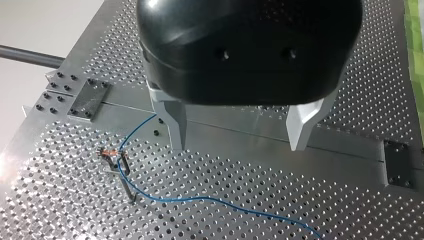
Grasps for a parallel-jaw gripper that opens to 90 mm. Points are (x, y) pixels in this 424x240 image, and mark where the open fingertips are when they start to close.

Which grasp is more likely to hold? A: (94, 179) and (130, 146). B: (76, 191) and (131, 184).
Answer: A

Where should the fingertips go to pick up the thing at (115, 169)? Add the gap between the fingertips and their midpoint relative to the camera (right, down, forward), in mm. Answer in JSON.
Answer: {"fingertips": [[90, 162], [141, 158]], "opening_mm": 67, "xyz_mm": [-134, 42, 412]}

